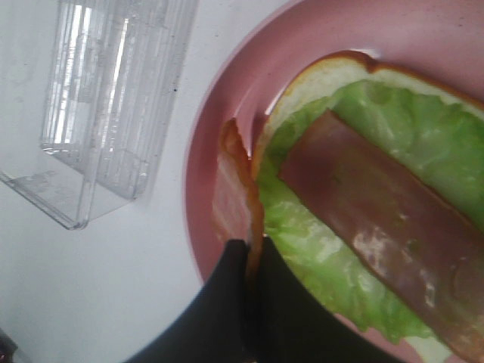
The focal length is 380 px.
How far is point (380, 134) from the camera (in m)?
0.161
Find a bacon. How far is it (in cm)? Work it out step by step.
Location: (412, 240)
Endpoints: (371, 270), (441, 198)
Apparent size = √((441 - 371)² + (270 - 198)²) = 100 px
Physical size ≈ 4.3 cm
Distance from the camera = focal length · physical size / apparent size = 380 · 4.3 / 100 = 16.3 cm
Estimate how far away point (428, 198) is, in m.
0.152
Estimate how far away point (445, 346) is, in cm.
16.2
